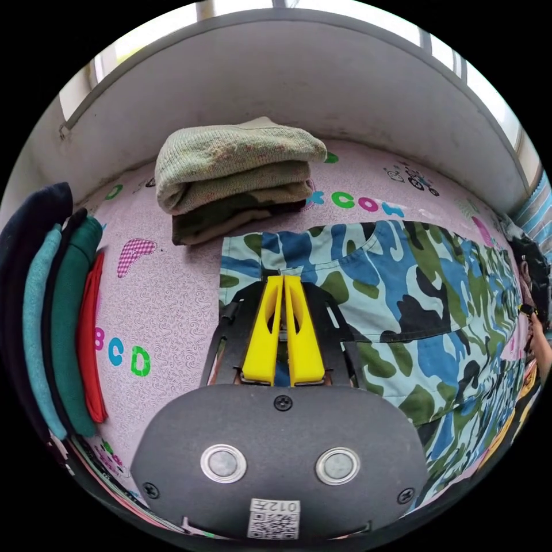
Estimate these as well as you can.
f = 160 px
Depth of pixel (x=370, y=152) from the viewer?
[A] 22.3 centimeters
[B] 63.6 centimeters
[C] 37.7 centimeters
[C]
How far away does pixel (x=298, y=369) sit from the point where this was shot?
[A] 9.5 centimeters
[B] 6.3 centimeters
[B]
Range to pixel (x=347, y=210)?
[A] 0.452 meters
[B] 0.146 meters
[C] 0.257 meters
[C]
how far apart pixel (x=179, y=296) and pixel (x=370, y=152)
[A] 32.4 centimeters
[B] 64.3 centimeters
[B]
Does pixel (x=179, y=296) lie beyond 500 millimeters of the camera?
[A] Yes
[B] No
[B]
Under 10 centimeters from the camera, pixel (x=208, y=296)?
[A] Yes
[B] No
[B]
